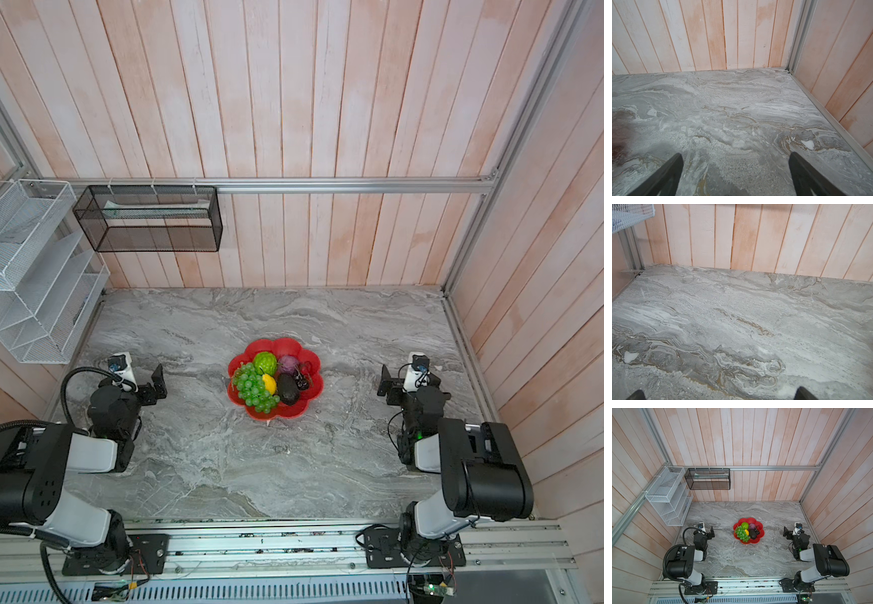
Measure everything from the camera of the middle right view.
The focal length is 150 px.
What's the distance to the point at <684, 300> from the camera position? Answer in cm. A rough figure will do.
31 cm
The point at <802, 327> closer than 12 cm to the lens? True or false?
false
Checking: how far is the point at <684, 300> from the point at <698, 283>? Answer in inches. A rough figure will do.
3 in
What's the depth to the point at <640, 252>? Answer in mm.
421 mm
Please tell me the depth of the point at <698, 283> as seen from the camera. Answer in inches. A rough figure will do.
15 in
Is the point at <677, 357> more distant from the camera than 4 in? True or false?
true
